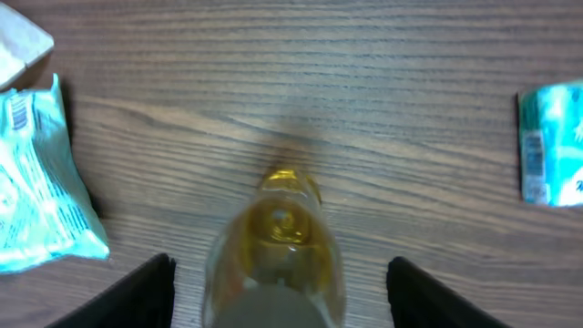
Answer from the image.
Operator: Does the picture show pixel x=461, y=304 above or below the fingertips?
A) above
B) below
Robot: B)
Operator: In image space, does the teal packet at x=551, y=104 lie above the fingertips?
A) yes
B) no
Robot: A)
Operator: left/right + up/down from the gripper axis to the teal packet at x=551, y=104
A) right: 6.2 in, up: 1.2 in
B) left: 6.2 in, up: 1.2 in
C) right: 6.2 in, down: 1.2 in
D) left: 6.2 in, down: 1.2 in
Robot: A)
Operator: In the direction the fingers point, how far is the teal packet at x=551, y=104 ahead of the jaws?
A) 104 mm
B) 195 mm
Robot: A)
